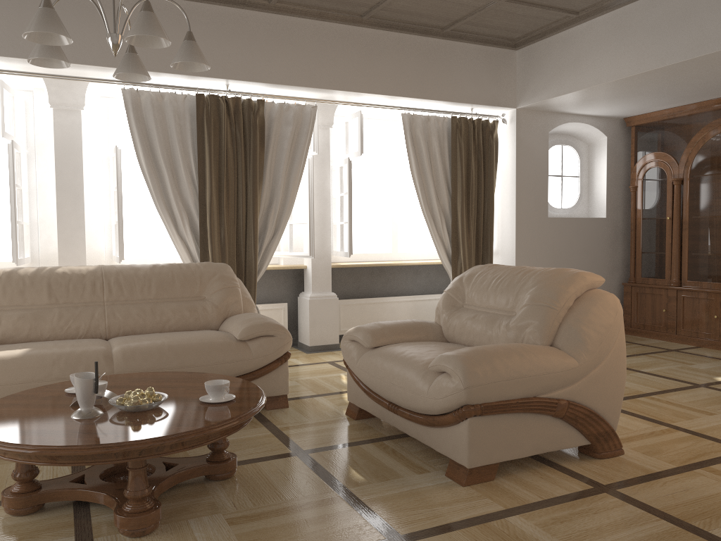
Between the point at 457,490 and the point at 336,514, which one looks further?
the point at 457,490

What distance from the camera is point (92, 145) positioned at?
208 inches

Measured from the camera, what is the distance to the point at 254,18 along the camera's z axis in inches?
194

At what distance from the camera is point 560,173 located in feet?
22.0

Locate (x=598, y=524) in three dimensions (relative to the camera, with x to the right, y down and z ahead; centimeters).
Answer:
(88, 94, 232)

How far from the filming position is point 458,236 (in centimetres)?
598

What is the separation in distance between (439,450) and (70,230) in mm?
3534

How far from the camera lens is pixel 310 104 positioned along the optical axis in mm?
5669

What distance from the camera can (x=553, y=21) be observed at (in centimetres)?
537

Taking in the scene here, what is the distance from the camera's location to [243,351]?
3.77 meters

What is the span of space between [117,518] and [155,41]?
5.84ft

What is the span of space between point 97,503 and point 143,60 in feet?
10.8

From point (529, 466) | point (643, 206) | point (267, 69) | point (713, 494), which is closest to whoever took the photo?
point (713, 494)

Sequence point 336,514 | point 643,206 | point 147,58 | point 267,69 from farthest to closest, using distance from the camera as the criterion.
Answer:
point 643,206
point 267,69
point 147,58
point 336,514

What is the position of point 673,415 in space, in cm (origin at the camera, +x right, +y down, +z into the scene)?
(185, 86, 369)

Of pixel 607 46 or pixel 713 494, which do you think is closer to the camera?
pixel 713 494

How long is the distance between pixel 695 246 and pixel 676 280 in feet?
1.23

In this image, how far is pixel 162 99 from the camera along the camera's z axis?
15.9 feet

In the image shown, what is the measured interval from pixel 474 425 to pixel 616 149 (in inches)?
197

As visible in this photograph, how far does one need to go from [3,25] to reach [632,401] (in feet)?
15.9

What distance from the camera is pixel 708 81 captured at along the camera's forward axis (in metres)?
5.06

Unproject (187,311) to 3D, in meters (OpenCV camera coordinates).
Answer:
(-1.14, 0.27, 4.13)

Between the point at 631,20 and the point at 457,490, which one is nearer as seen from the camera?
the point at 457,490
